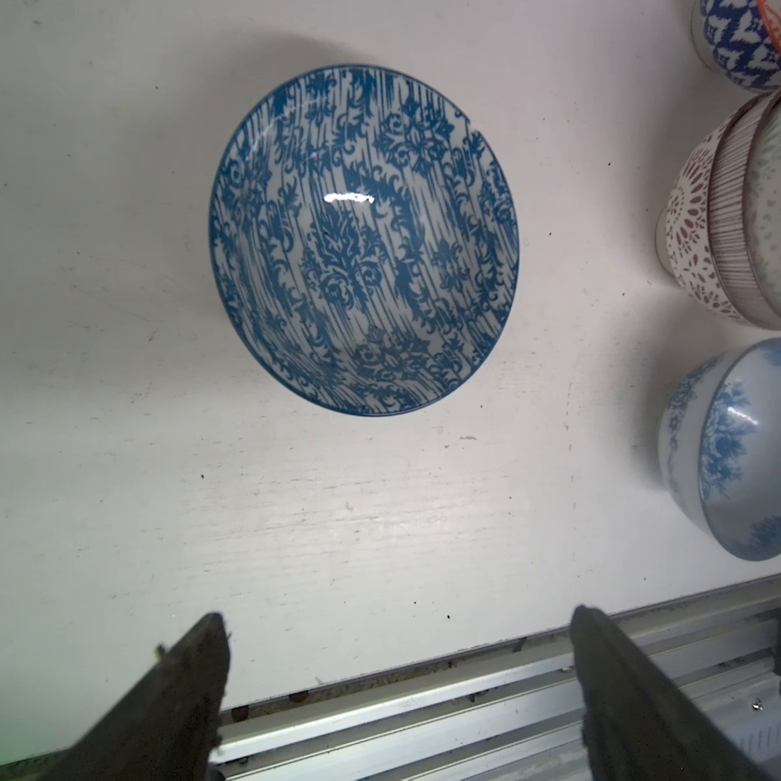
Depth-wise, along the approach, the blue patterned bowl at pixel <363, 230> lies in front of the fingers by 15.2 centimetres.
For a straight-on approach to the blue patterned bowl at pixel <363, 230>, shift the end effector 2.0 centimetres left and 5.3 centimetres up.
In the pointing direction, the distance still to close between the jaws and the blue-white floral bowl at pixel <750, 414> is 19.0 centimetres.
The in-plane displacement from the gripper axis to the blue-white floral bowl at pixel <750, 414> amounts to 22.8 centimetres right and 6.3 centimetres down.
